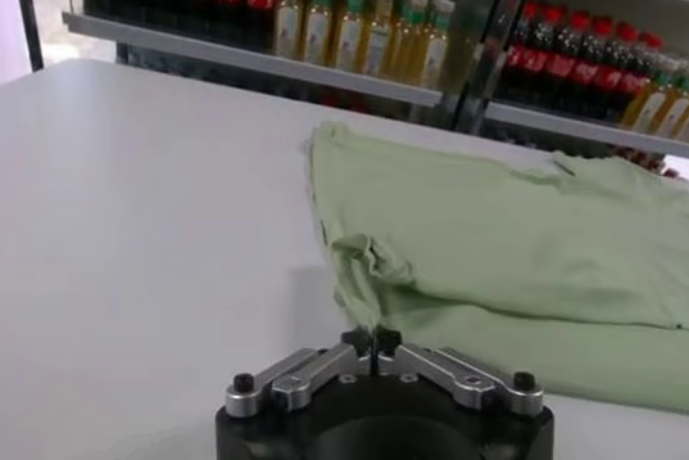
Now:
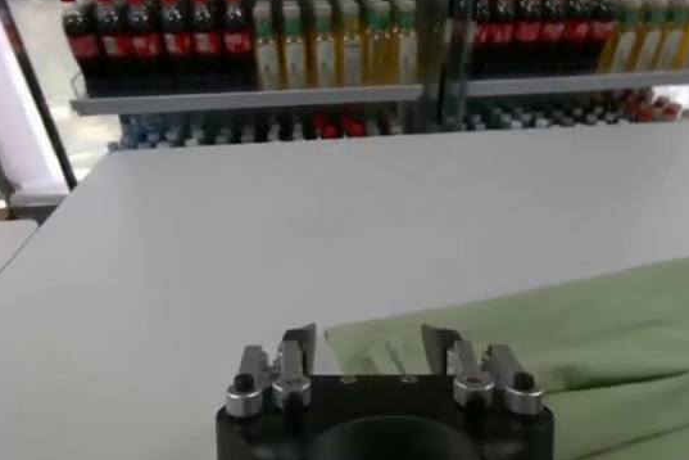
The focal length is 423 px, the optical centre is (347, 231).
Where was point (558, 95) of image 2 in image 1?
[575, 140]
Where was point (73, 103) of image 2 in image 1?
[66, 15]
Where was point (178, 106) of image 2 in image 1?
[182, 49]
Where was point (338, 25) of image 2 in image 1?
[369, 8]
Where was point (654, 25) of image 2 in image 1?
[685, 92]
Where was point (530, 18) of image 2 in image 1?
[566, 53]
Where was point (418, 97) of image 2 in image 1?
[436, 104]
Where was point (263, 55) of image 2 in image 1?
[283, 18]
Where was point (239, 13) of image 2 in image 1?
out of view
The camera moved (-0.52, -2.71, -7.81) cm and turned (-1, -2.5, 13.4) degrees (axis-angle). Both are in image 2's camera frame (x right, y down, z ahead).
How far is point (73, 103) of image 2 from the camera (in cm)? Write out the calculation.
In image 1: (66, 15)
Lens distortion: small
Corrected for the turn = (66, 15) rotated by (1, 2.5, -13.4) degrees = (48, 80)
Shift in x = 48 - 73 = -25 px
Pixels from centre = 48 - 347 = -299 px
Depth = (focal length × move right - pixels from centre × move ahead) / shift = (423 × (-0.52) - (-299) × (-7.81)) / (-25) = (-219.96 - 2335.19) / (-25) = -2555.15 / (-25) = 102.2 cm
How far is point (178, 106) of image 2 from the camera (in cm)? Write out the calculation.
In image 1: (182, 49)
Lens distortion: small
Corrected for the turn = (182, 49) rotated by (1, 2.5, -13.4) degrees = (164, 84)
Shift in y = 84 - 106 = -22 px
Pixels from centre = 84 - 231 = -147 px
Depth = (focal length × move down - pixels from centre × move ahead) / shift = (423 × (-2.71) - (-147) × (-7.81)) / (-22) = (-1146.33 - 1148.07) / (-22) = -2294.4 / (-22) = 104.3 cm
